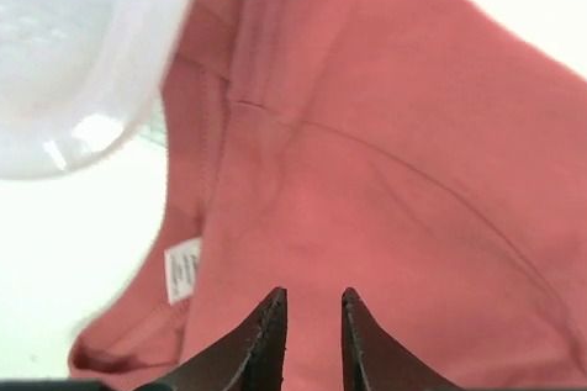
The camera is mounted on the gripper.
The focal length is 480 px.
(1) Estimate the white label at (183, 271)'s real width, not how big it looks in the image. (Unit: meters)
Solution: 0.016 metres
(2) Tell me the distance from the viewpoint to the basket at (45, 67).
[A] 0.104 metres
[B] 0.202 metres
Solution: B
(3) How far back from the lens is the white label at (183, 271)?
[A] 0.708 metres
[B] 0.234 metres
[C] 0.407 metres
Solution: B
